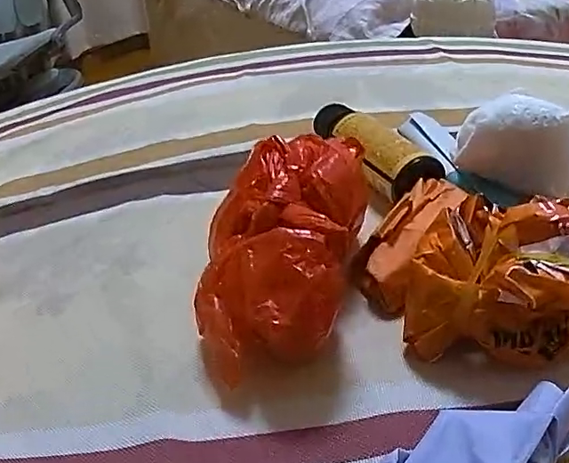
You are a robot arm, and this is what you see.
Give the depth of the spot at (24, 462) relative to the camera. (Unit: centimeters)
13.8 centimeters
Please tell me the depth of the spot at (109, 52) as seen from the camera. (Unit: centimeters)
266.4 centimeters
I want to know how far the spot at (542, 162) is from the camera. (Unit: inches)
7.2 inches
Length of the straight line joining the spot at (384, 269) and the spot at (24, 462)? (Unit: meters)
0.123 meters
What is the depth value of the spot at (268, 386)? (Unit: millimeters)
146 millimeters
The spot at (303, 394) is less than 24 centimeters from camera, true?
Yes
